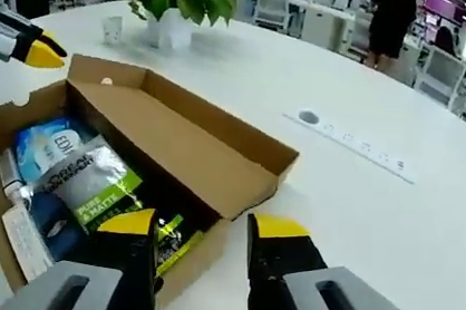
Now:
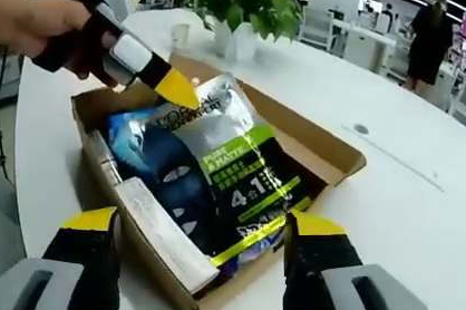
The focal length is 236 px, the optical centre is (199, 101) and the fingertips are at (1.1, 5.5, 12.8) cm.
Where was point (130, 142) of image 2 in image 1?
[35, 158]
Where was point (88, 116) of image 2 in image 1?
out of view
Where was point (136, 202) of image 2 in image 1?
[17, 232]
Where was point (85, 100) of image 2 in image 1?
out of view
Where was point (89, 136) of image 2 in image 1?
out of view
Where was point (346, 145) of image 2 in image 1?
[278, 144]
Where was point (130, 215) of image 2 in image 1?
[12, 246]
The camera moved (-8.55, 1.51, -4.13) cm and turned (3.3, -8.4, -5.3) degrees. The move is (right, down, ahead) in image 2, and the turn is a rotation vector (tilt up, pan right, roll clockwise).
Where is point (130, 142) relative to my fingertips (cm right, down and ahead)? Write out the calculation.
Same point in image 1: (35, 158)
Lens distortion: too large to triangulate
Depth ≈ 30.7 cm
Right of the camera ≈ -9.3 cm
Down from the camera ≈ 5.5 cm
From the fingertips = (right, down, depth) − fingertips = (-9.3, 5.5, 30.7) − (1.1, 5.5, 12.8) = (-10.4, 0.0, 17.9) cm
Would closing now pinch that exact spot? no
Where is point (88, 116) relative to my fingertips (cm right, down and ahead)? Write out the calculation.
Same point in image 1: out of view, so can't triangulate
Depth ≈ 31.5 cm
Right of the camera ≈ -16.1 cm
Down from the camera ≈ 2.1 cm
From the fingertips = (right, down, depth) − fingertips = (-16.1, 2.1, 31.5) − (1.1, 5.5, 12.8) = (-17.2, -3.4, 18.7) cm
Would closing now pinch that exact spot? no
